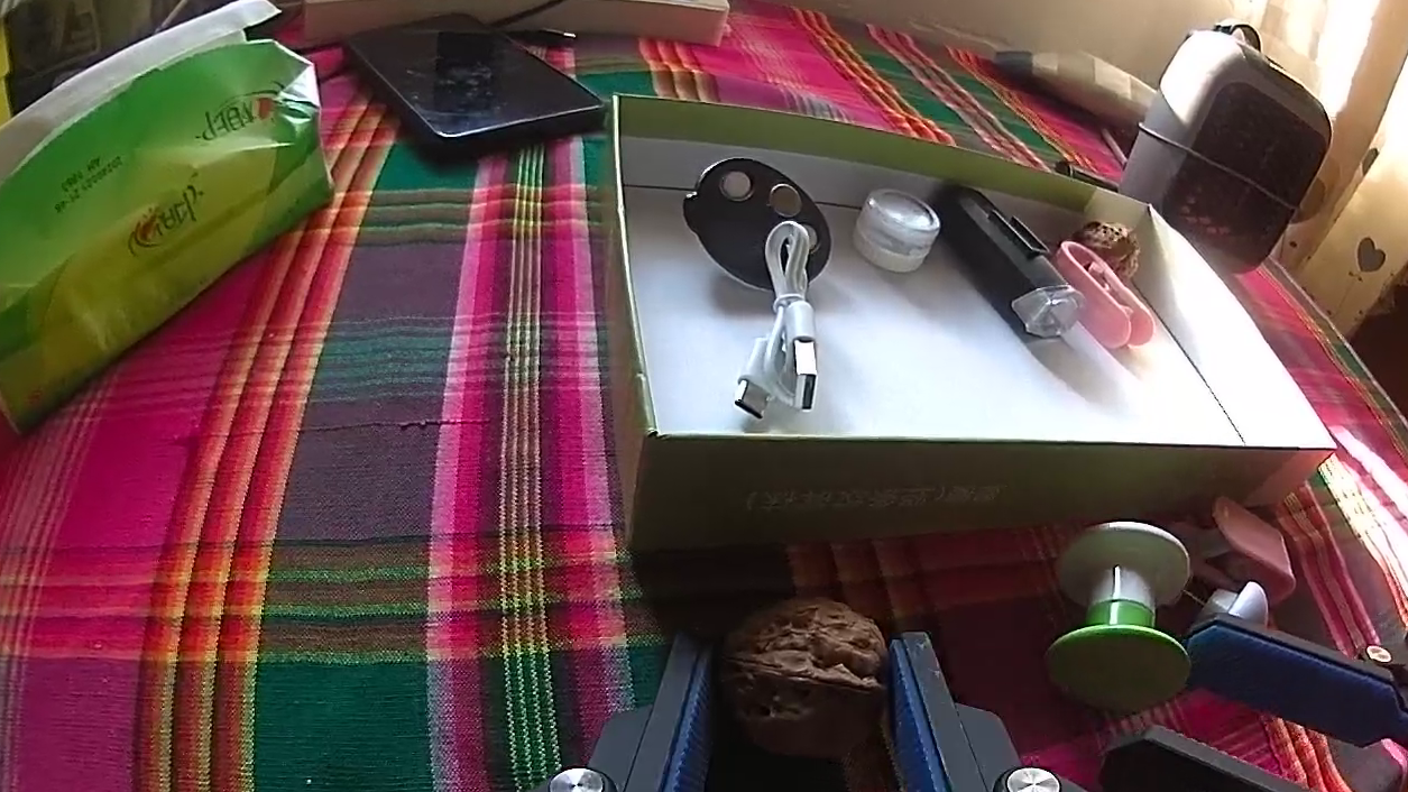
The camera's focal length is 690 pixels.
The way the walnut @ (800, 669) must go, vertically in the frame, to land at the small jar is up.
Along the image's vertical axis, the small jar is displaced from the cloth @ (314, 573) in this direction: up.
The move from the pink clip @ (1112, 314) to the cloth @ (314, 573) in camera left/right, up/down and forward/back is 8.5in left, 3.2in down and 4.8in back.
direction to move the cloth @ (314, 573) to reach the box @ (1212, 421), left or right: right
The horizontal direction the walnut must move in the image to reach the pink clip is right.
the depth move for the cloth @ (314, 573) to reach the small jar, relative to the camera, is farther
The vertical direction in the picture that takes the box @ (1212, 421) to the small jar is up.
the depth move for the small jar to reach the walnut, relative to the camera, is closer
